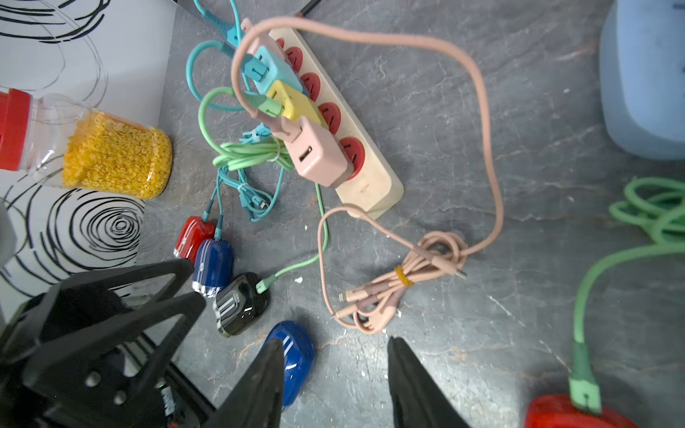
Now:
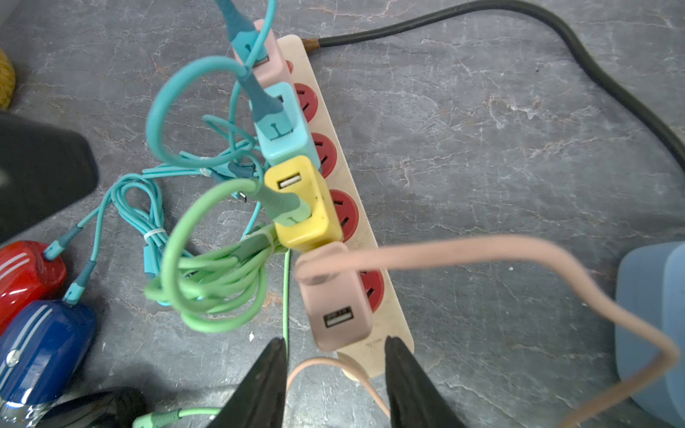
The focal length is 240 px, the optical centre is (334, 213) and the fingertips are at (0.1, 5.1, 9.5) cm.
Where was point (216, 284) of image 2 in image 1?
[238, 147]
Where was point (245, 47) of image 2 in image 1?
[234, 38]
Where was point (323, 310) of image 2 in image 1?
[298, 154]
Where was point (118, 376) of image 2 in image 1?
[247, 272]
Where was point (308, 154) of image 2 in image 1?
[283, 79]
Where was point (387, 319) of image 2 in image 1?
[370, 169]
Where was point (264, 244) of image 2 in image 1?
[272, 141]
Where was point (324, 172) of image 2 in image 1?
[312, 96]
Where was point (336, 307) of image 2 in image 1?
[304, 149]
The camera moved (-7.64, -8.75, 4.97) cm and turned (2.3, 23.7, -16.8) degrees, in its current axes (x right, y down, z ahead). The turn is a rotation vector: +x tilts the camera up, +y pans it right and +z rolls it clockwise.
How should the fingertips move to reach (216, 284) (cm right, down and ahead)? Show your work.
In image 1: (238, 147)
Lens distortion: small
Corrected for the turn = (238, 147) rotated by (-2.3, -23.7, 16.8) degrees = (128, 91)
Parallax in y = 91 - 284 = -193 px
Pixels from centre = 91 - 213 = -122 px
Depth = (focal length * move down - pixels from centre * move ahead) / parallax = (240 * (-8.75) - (-122) * 4.97) / (-193) = (-2100 - (-606.34)) / (-193) = -1493.66 / (-193) = 7.7 cm
Right of the camera = (x - centre x) * depth / focal length = (216 - 334) * 7.7 / 240 = -3.8 cm
Down from the camera = (y - centre y) * depth / focal length = (284 - 213) * 7.7 / 240 = 2.3 cm
Offset = (right, down, depth) - fingertips = (-3.8, 2.3, 7.7) - (0.1, 5.1, 9.5) = (-3.9, -2.8, -1.8) cm
Between the fingers? no
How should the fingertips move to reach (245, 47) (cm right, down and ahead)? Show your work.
In image 1: (234, 38)
Lens distortion: small
Corrected for the turn = (234, 38) rotated by (-2.3, -23.7, 16.8) degrees = (169, -31)
Parallax in y = -31 - 47 = -78 px
Pixels from centre = -31 - 213 = -244 px
Depth = (focal length * move down - pixels from centre * move ahead) / parallax = (240 * (-8.75) - (-244) * 4.97) / (-78) = (-2100 - (-1212.68)) / (-78) = -887.32 / (-78) = 11.4 cm
Right of the camera ~ -4.2 cm
Down from the camera ~ -7.4 cm
Offset = (right, down, depth) - fingertips = (-4.2, -7.4, 11.4) - (0.1, 5.1, 9.5) = (-4.3, -12.5, 1.9) cm
Between the fingers? no
